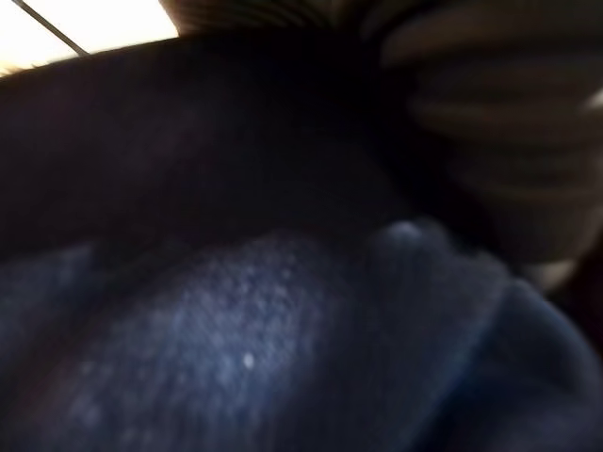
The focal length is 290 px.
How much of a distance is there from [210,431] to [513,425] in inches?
1.99

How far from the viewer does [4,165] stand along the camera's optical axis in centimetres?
7.0

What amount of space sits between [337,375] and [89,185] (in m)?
0.07

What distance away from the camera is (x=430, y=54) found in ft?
0.22

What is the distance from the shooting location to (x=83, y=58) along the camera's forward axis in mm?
83

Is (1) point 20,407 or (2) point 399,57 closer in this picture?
(1) point 20,407

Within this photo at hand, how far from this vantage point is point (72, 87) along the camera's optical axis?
0.08 metres

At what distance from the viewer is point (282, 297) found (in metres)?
0.06

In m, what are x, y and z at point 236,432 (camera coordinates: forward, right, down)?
(0.047, -0.011, 0.030)

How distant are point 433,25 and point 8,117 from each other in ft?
0.34

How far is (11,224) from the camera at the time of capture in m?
0.07

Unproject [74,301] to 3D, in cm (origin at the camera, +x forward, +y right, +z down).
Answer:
(6.0, -4.8, 1.2)

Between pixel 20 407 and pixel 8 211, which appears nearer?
pixel 20 407

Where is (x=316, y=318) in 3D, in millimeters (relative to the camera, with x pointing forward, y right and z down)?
(60, 2, 16)

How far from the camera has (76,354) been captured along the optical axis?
2.09 inches

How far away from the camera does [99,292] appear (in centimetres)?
6.2

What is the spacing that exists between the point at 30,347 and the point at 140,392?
0.081 feet

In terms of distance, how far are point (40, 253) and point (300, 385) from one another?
64mm

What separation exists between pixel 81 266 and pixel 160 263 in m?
0.02

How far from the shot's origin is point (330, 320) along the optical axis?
6.0 centimetres
